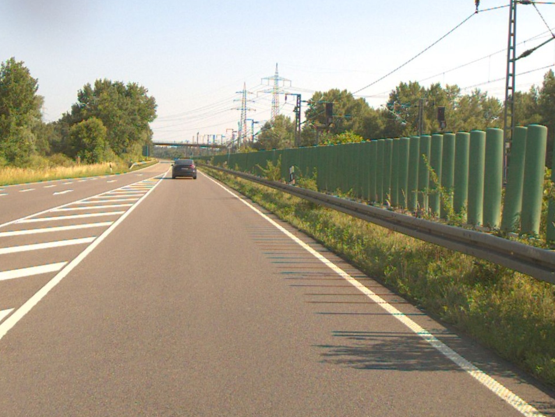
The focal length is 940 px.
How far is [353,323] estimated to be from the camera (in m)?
9.13

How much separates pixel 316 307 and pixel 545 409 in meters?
4.15

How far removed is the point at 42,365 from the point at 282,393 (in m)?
1.90

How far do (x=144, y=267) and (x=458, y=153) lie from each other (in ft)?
15.3

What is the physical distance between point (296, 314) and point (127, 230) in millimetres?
10590

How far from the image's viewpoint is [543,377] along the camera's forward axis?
6.99 metres

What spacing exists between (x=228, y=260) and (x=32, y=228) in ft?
23.4

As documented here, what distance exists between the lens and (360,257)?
47.7ft

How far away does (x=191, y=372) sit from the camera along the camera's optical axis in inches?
267

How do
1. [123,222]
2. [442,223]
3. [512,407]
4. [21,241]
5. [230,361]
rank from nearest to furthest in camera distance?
[512,407], [230,361], [442,223], [21,241], [123,222]

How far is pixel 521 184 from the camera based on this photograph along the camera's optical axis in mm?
11352

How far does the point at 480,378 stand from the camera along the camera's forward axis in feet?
22.9

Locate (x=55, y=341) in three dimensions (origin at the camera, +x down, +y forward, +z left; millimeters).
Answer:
(1053, 7777, 1847)

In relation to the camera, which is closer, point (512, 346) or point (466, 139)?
point (512, 346)

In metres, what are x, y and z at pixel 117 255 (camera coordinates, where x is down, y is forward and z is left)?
(0.70, 14.85, 2.53)

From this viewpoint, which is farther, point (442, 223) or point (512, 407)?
point (442, 223)

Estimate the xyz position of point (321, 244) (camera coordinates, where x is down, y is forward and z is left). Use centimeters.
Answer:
(62, 1738, -79)

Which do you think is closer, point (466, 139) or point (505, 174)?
point (505, 174)

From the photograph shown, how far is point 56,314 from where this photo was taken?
9.22 meters

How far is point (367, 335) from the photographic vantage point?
28.0ft

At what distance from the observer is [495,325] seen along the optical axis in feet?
27.3

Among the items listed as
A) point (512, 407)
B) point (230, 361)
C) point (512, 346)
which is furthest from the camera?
point (512, 346)

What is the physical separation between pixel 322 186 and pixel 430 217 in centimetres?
1272
